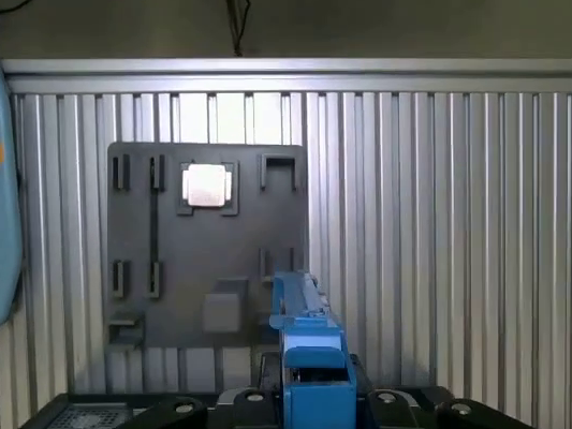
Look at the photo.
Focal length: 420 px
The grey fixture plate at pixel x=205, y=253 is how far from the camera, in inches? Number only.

17.4

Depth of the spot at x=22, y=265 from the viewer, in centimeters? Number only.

43.5

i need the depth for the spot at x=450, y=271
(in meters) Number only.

0.467

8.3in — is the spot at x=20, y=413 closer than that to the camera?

no

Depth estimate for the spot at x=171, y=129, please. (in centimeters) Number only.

44.8

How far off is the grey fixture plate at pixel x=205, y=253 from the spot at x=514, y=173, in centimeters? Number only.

35.2

